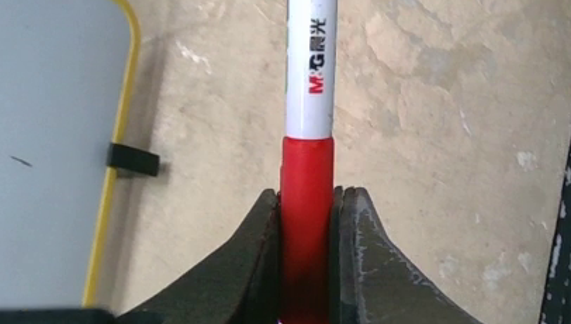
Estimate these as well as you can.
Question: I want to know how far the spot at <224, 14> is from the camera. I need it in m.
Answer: Roughly 0.376 m from the viewpoint.

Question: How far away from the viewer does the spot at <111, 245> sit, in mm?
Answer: The spot at <111, 245> sits about 354 mm away.

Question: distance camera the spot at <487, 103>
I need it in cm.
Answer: Around 34.3 cm.

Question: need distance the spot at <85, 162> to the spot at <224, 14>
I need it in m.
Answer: Roughly 0.123 m.

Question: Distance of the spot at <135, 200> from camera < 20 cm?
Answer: no

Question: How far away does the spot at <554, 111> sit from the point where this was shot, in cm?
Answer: 33.7 cm or so.

